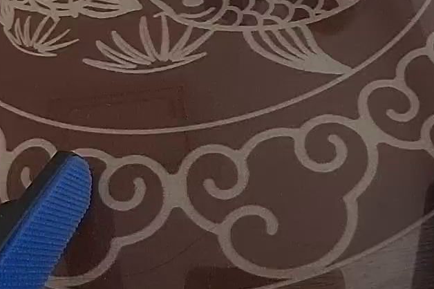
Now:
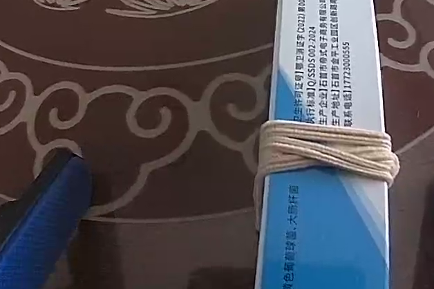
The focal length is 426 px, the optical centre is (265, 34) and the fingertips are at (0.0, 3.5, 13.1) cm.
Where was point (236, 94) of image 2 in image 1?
[215, 169]
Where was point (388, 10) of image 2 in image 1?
[390, 75]
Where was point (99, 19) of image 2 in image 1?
[76, 69]
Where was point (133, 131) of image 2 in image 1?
[105, 201]
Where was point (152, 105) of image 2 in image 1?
[126, 174]
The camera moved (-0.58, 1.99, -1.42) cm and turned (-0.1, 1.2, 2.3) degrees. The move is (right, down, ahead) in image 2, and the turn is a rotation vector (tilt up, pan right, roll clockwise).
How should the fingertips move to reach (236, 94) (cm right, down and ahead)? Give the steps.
Match in image 1: (215, 169)
Lens distortion: small
With the camera's turn undone = (215, 169) rotated by (0.1, -1.2, -2.3) degrees = (211, 171)
Parallax in y = 171 - 94 = 77 px
Pixels from centre = 171 - 34 = 137 px
Depth = (focal length · move down - pixels from centre · move ahead) / parallax = (426 · 1.99 - 137 · (-1.42)) / 77 = (847.74 - (-194.54)) / 77 = 1042.28 / 77 = 13.5 cm
Right of the camera = (x - centre x) · depth / focal length = (236 - 265) · 13.5 / 426 = -0.9 cm
Down from the camera = (y - centre y) · depth / focal length = (94 - 34) · 13.5 / 426 = 1.9 cm
From the fingertips = (right, down, depth) - fingertips = (-0.9, 1.9, 13.5) - (0.0, 3.5, 13.1) = (-0.9, -1.6, 0.4) cm
Would closing now pinch that exact spot? maybe
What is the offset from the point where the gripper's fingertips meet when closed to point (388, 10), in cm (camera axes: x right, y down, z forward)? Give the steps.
Match in image 1: (390, 75)
Lens distortion: small
With the camera's turn undone = (390, 75) rotated by (0.1, -1.2, -2.3) degrees = (382, 69)
Parallax in y = 69 - 10 = 59 px
Pixels from centre = 69 - 34 = 35 px
Depth = (focal length · move down - pixels from centre · move ahead) / parallax = (426 · 1.99 - 35 · (-1.42)) / 59 = (847.74 - (-49.7)) / 59 = 897.44 / 59 = 15.2 cm
Right of the camera = (x - centre x) · depth / focal length = (388 - 265) · 15.2 / 426 = 4.4 cm
Down from the camera = (y - centre y) · depth / focal length = (10 - 34) · 15.2 / 426 = -0.9 cm
From the fingertips = (right, down, depth) - fingertips = (4.4, -0.9, 15.2) - (0.0, 3.5, 13.1) = (4.4, -4.4, 2.1) cm
Would closing now pinch that exact spot? no
